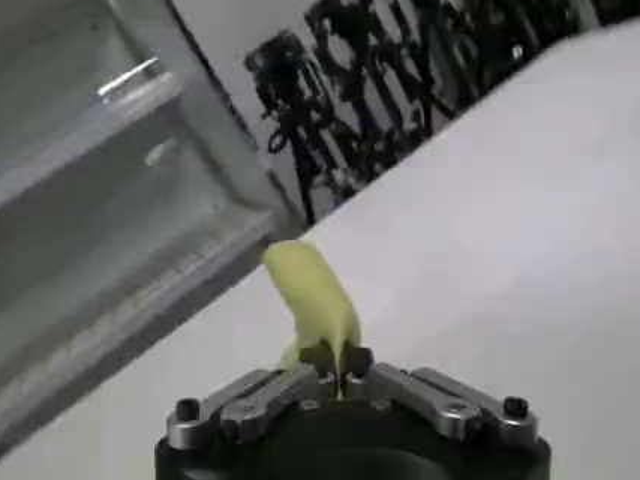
Less than 600 mm between the lens and the spot at x=493, y=83?
A. No
B. Yes
Answer: A
Judging by depth only, is the spot at x=143, y=309 nearer to the viewer than the spot at x=33, y=207?
A. No
B. Yes
Answer: B
Tell me: the spot at x=275, y=219 or the spot at x=487, y=33, which is nearer the camera?
A. the spot at x=487, y=33
B. the spot at x=275, y=219
Answer: B
How far is the spot at x=442, y=156 from me, looking through this camera?
A. 3215 mm
B. 1124 mm
C. 1901 mm
D. 664 mm
Answer: D
Quick check: how far is the spot at x=275, y=219 from the spot at x=502, y=351?
A. 430 mm
B. 841 mm
Answer: B
Give me the depth of the spot at x=502, y=351.
A. 875 mm
B. 1478 mm
C. 307 mm
D. 518 mm
Answer: C
If I drew a straight line from the spot at x=493, y=83 to the spot at x=143, y=309, how long would it be?
A. 1148 mm
B. 632 mm
Answer: A
